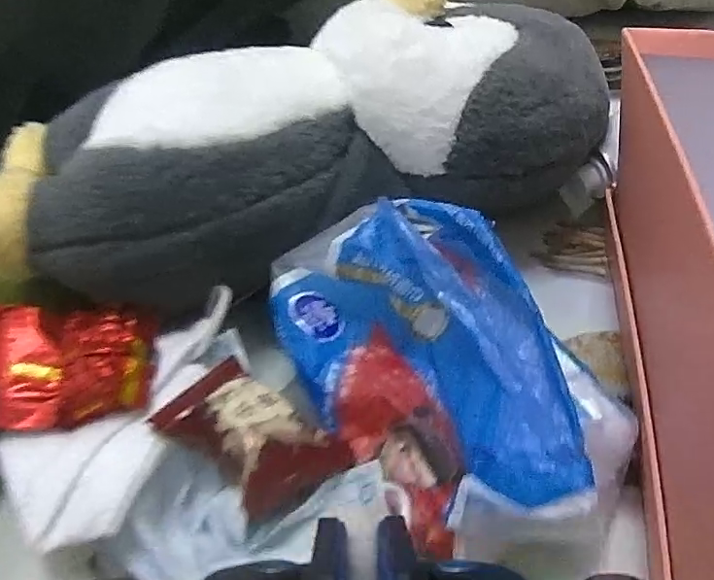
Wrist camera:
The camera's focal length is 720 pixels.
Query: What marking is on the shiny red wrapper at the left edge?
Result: It has shiny yellow-gold markings on it.
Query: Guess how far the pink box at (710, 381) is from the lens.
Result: Roughly 178 millimeters
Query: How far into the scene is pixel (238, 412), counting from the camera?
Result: Roughly 256 millimeters
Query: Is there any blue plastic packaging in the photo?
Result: Yes, there is a crinkled blue plastic package near the middle.
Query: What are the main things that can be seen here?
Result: Plush toy, plastic packaging, wrapped snacks, box, white cloth-like items
